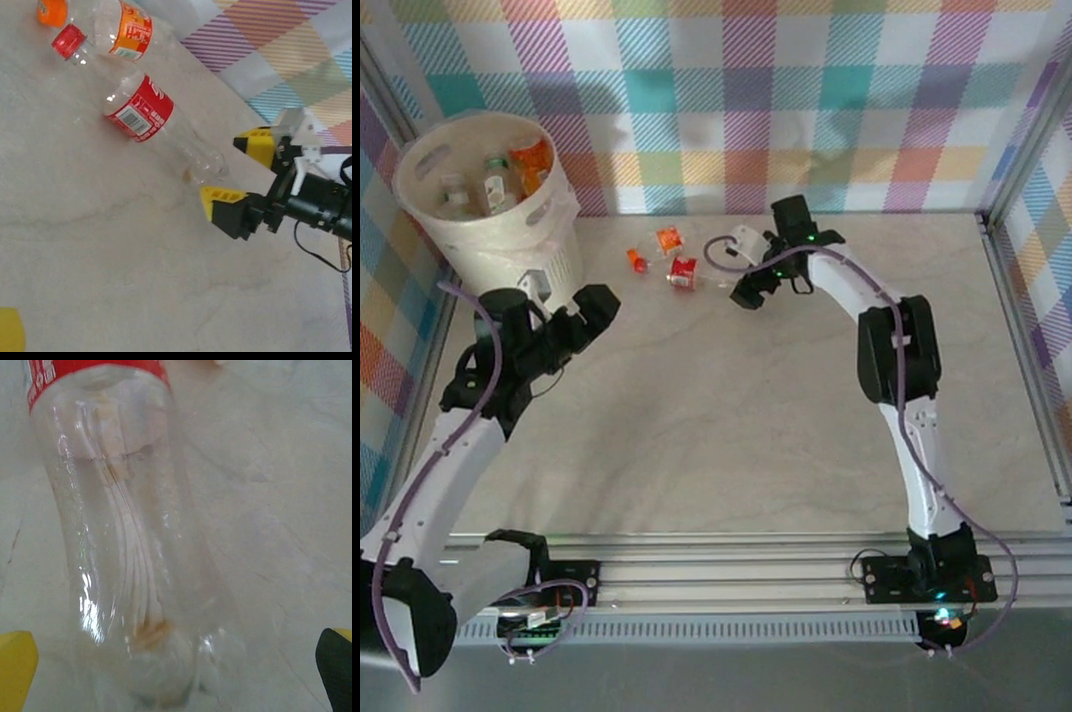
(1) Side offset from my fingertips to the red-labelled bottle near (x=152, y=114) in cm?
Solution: Left 4.9 cm
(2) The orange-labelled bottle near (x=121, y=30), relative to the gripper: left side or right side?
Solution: Left
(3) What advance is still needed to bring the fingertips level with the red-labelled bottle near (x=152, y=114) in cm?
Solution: 29.7 cm
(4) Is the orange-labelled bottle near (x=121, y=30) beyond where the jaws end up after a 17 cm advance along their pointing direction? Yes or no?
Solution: Yes
